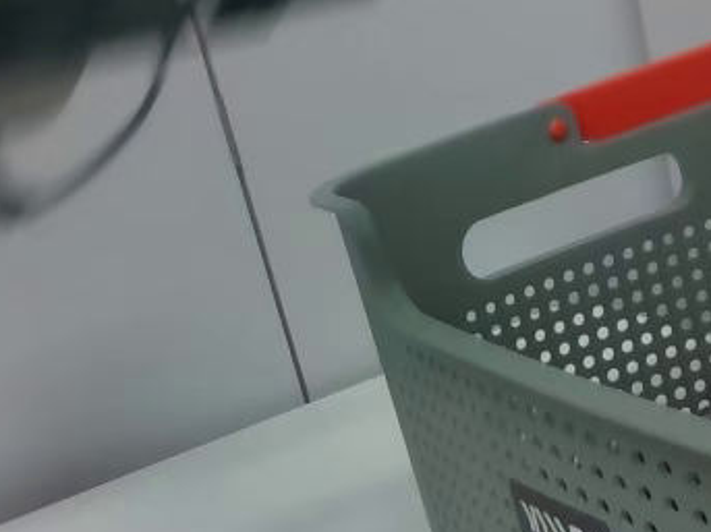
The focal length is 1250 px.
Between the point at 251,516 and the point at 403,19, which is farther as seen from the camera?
the point at 403,19

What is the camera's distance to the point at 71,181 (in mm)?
812

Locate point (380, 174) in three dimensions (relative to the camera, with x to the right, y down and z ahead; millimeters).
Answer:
(10, -37, 517)

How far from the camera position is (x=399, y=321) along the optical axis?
1.392 ft

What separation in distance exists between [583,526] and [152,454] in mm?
552

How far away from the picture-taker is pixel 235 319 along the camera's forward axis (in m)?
0.86

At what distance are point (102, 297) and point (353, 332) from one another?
178 mm

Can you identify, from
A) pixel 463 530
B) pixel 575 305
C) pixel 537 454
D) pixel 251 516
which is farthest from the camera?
pixel 251 516

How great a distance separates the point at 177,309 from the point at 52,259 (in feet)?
0.29

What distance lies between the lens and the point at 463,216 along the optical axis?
0.54m

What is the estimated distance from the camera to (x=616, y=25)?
35.48 inches

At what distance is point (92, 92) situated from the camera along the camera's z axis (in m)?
0.81

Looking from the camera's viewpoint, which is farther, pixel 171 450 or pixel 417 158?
pixel 171 450

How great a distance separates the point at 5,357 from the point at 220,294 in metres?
0.15

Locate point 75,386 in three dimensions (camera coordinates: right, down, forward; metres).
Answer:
(-0.189, 0.081, 0.840)

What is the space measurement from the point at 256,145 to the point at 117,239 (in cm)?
11.1

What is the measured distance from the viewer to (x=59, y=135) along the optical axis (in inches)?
31.66

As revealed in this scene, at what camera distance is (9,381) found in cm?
82.7

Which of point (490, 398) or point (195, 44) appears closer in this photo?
point (490, 398)

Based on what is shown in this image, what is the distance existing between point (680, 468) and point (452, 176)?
25.8cm

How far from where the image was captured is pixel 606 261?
1.871ft

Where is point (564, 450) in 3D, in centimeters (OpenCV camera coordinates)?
(5.8, 5.1, 34.8)

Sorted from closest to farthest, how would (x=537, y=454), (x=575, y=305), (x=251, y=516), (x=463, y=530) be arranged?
(x=537, y=454)
(x=463, y=530)
(x=575, y=305)
(x=251, y=516)
